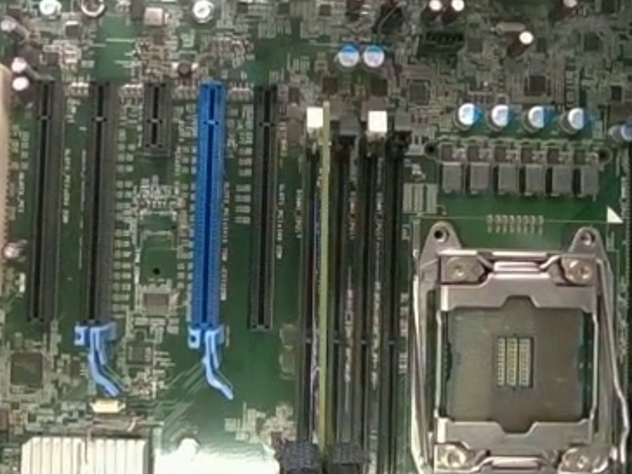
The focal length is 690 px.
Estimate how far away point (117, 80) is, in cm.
26.0
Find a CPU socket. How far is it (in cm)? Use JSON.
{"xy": [518, 396], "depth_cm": 25.5}
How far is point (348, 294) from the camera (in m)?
0.256
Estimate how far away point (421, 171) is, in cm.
26.0
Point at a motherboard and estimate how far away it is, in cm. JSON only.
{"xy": [237, 223], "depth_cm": 25.9}
